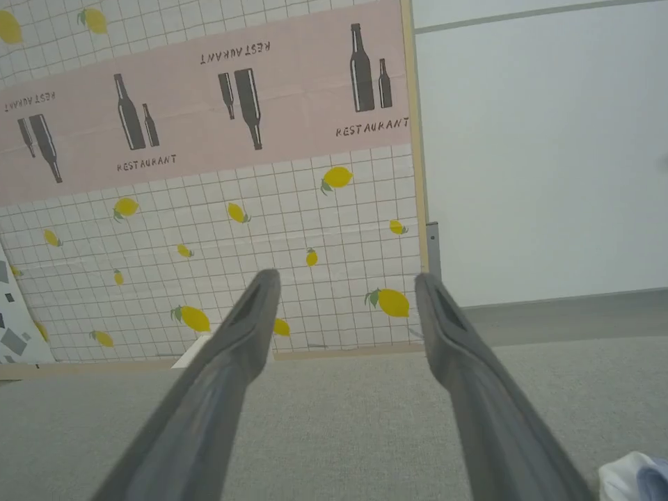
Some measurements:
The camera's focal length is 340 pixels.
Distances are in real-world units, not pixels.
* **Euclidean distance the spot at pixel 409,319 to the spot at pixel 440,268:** 21.2cm
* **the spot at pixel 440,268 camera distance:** 100.6cm
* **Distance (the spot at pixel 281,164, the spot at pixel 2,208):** 84.0cm
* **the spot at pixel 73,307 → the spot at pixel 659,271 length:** 170.9cm
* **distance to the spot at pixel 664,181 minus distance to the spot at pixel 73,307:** -16.0cm
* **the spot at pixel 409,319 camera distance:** 88.3cm
